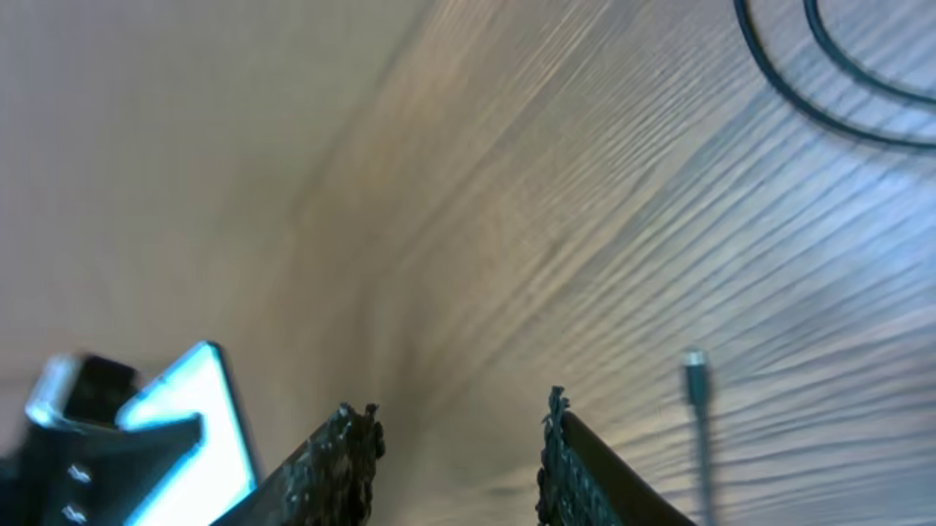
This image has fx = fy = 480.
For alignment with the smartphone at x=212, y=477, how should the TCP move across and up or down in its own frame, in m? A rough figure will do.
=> Left by 0.13 m; down by 0.13 m
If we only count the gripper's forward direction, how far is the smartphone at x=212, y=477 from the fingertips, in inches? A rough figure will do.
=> 4 in
